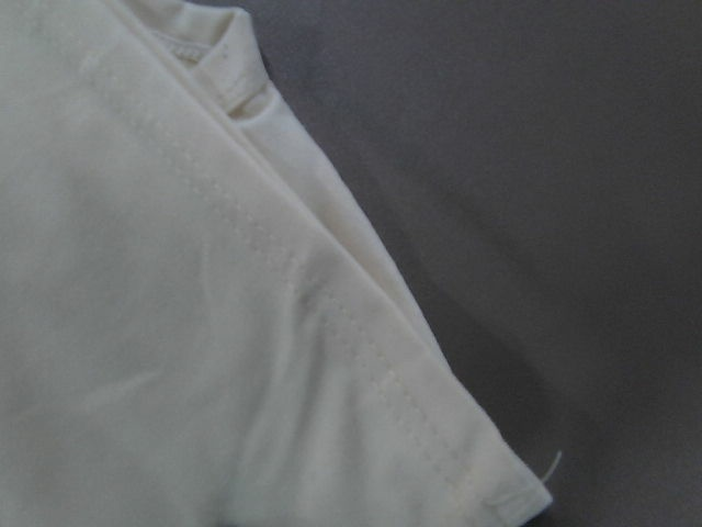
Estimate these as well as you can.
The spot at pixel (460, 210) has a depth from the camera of 0.14 m.
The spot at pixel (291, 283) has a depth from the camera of 0.14 m.
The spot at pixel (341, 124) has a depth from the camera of 0.14 m.
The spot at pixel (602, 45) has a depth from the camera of 0.15 m.
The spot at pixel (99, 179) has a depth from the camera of 0.14 m.
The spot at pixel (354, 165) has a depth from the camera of 0.14 m.
